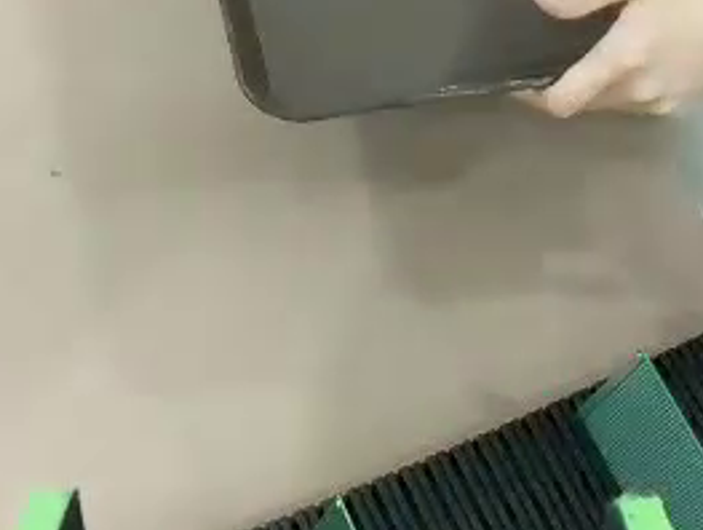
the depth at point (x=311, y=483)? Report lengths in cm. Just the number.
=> 54
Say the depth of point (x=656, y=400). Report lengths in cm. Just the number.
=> 48
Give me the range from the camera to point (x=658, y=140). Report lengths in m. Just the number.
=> 0.66
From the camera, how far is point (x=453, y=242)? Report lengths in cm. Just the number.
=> 62
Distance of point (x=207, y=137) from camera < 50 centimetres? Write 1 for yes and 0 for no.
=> 0
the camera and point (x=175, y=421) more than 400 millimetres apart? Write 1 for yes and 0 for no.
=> 1
